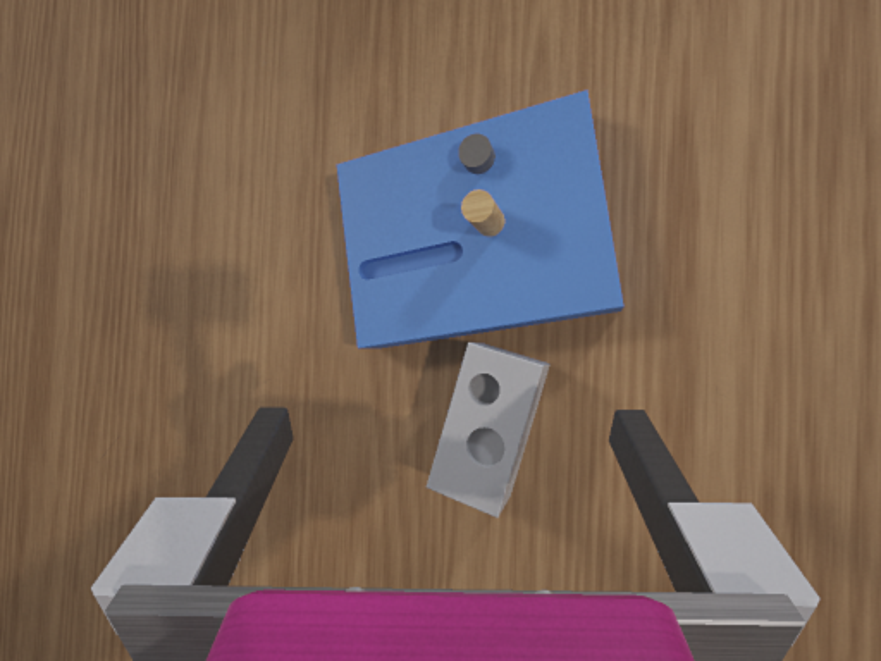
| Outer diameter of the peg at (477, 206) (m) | 0.013 |
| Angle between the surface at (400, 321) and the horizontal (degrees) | 0 |
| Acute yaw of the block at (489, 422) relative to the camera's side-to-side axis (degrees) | 73 |
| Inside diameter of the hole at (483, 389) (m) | 0.014 |
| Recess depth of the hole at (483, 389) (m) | 0.010 |
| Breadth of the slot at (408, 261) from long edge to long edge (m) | 0.010 |
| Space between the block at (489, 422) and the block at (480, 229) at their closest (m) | 0.006 |
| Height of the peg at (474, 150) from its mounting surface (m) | 0.009 |
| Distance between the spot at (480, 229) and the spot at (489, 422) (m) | 0.082 |
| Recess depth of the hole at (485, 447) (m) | 0.004 |
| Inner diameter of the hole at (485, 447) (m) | 0.017 |
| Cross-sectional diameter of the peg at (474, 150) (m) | 0.015 |
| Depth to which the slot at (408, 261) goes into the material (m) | 0.006 |
